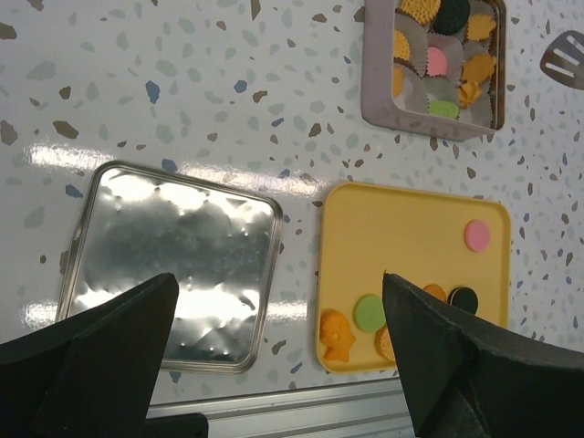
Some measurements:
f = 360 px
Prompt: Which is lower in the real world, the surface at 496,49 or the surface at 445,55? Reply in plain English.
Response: It's the surface at 445,55.

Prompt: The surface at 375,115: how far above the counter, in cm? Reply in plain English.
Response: It's 2.3 centimetres up.

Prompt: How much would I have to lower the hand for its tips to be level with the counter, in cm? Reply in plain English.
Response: The tips are 22.8 centimetres up.

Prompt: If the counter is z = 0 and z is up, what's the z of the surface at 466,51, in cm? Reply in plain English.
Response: Its height is 3.2 centimetres.

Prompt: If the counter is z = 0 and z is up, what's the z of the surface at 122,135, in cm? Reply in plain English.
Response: Its height is 0.0 centimetres.

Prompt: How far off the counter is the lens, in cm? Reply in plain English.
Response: The camera is at 36.8 centimetres.

